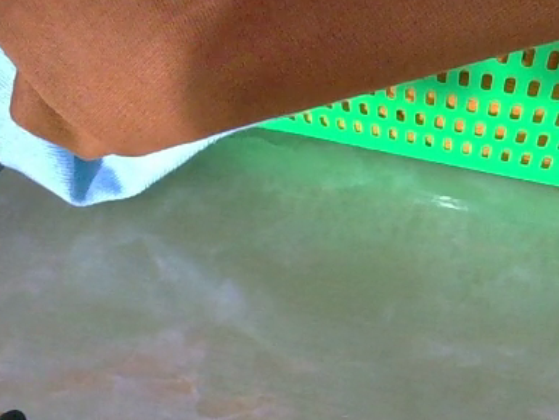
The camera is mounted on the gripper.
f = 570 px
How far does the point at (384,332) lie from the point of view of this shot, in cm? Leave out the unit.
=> 18.7
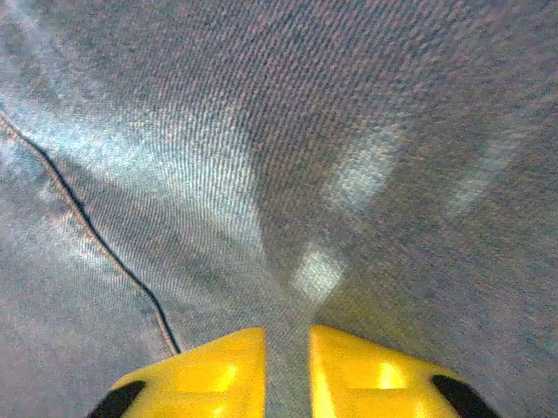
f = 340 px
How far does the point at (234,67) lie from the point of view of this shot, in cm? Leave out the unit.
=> 8.1
